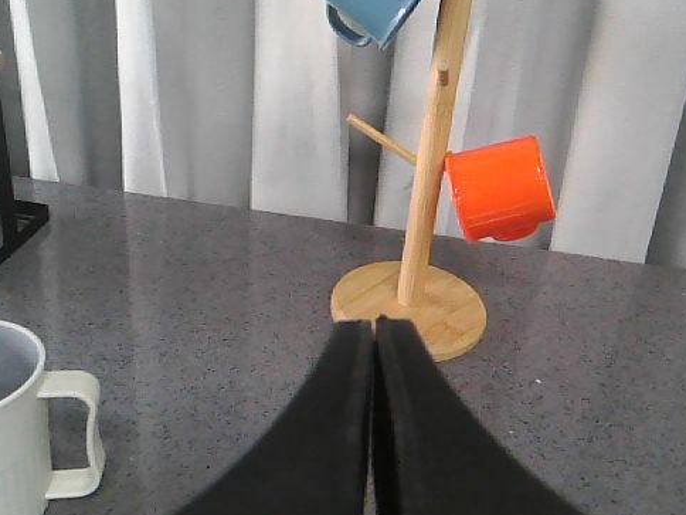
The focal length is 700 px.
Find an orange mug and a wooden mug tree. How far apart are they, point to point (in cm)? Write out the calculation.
Orange mug: pixel (499, 183), depth ≈ 50.1 cm
Wooden mug tree: pixel (408, 288), depth ≈ 57.3 cm
Gap in the image plane ≈ 10.4 cm
Depth gap = 57.3 − 50.1 = 7.2 cm
Total distance = √(gap in the image plane² + depth gap²) = √(10.4² + 7.2²) = 12.6 cm
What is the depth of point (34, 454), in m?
0.363
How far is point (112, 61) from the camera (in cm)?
71.1
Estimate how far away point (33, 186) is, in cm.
72.2
